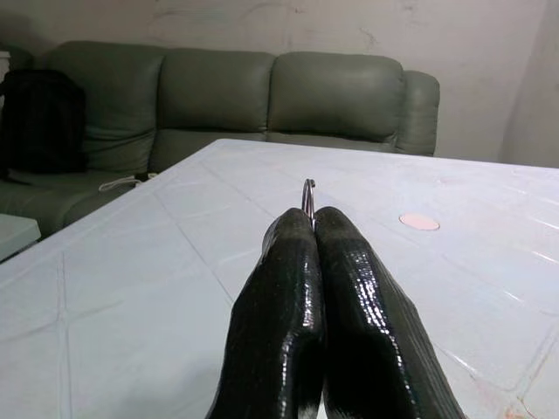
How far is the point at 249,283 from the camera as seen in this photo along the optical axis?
2.66 inches

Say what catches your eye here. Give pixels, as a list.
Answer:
- thin metal ring (307, 194)

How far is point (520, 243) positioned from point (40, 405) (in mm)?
456

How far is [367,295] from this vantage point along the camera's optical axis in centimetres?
6.1

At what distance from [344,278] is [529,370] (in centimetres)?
23.5

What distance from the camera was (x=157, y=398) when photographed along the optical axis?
18.7cm

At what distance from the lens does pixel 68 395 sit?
0.185m

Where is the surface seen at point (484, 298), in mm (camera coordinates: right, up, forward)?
(173, -78, 294)

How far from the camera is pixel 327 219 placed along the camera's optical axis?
0.088 metres

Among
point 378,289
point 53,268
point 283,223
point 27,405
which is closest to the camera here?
point 378,289

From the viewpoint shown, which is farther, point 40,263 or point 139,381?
point 40,263

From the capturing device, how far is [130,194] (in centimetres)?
46.9

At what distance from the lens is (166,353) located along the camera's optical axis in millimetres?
217

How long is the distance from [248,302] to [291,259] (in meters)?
0.011

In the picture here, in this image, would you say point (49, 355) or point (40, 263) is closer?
point (49, 355)

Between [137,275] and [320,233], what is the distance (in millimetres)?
255

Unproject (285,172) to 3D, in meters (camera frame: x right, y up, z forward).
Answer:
(0.011, 0.056, 0.614)

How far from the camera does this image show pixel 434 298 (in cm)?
29.0
